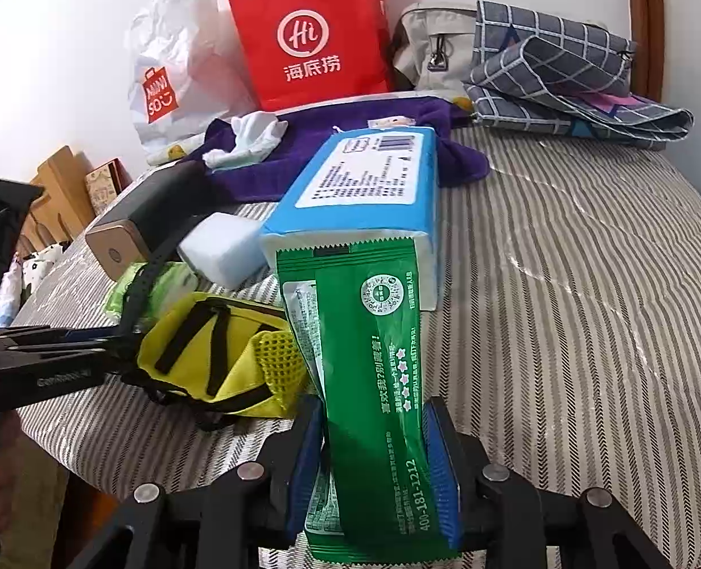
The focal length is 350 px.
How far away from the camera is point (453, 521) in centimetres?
5.9

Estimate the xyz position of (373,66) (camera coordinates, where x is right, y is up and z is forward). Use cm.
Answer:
(3.0, 34.7, 47.8)

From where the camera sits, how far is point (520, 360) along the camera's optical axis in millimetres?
160

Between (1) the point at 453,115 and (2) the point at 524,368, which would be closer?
(2) the point at 524,368

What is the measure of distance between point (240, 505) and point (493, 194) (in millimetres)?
289

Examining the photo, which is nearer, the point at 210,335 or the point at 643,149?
the point at 210,335

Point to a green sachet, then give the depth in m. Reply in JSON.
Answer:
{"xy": [366, 340], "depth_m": 0.105}

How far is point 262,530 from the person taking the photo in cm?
5.7

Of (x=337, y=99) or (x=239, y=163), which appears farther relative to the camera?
(x=337, y=99)

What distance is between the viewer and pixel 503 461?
0.414 ft

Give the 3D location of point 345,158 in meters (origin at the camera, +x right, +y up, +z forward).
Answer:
(-0.004, 0.086, 0.229)

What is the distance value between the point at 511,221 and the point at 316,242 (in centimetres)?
15.8

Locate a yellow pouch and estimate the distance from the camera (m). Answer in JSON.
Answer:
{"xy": [218, 349], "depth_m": 0.180}

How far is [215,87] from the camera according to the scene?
518mm

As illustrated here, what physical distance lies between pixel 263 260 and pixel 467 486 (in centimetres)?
21.3

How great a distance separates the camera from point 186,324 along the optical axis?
0.650 feet

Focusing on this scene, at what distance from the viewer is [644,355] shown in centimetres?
14.1

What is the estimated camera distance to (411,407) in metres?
0.100

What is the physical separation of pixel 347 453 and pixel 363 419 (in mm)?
12
